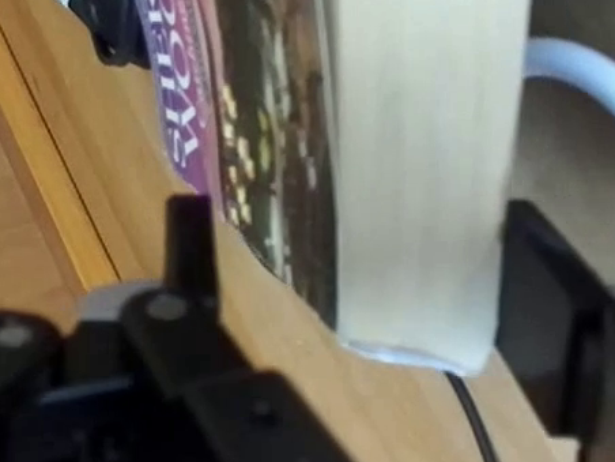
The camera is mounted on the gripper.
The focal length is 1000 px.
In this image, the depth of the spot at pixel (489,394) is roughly 10.7 inches.
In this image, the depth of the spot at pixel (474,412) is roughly 11.0 inches.
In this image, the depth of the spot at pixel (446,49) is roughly 5.8 inches.
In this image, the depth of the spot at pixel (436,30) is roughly 5.8 inches.
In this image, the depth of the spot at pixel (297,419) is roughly 3.9 inches.
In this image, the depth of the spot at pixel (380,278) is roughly 6.3 inches.
